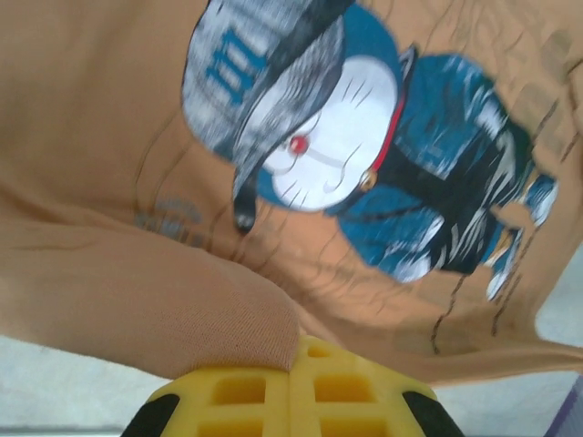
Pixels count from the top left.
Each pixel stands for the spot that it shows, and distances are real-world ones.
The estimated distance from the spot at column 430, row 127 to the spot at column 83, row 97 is 0.238 m.
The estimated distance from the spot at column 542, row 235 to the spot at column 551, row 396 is 0.296 m.
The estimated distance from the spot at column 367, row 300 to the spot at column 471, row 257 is 0.122 m.
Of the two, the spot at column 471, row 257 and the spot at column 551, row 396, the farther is the spot at column 551, row 396.
